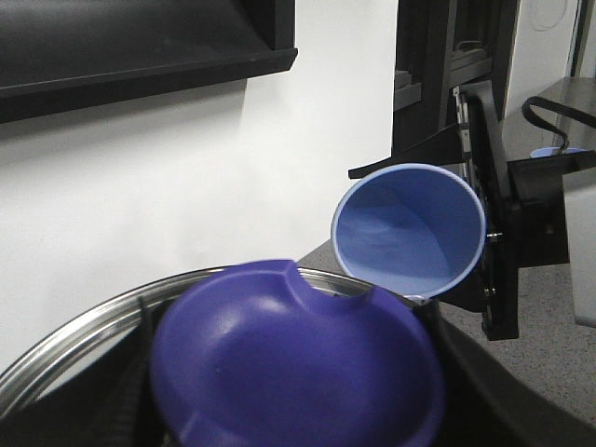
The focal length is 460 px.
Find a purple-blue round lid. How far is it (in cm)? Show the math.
Position in the image: (265, 360)
Endpoints: (152, 353), (436, 353)
Apparent size = 436 - 152 = 284 px
True size ≈ 5.5 cm
Distance = focal length * true size / apparent size = 460 * 5.5 / 284 = 8.9 cm
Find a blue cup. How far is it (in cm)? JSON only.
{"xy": [408, 227], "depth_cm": 30.4}
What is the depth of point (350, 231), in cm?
29.6
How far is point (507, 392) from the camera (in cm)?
7.6
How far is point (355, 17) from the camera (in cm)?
68.8
